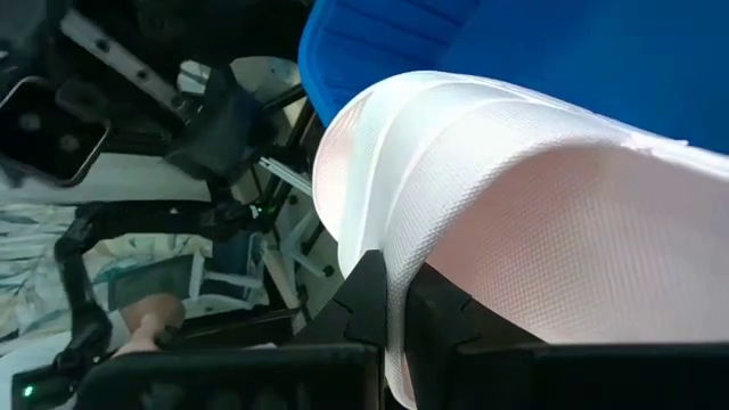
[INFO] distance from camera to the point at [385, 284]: 3.3 inches.
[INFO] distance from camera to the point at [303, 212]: 93.0 inches.
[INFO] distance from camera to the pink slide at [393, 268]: 3.6 inches.
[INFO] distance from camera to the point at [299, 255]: 89.8 inches.
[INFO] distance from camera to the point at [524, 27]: 16.8 inches.
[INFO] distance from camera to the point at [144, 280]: 82.6 inches.
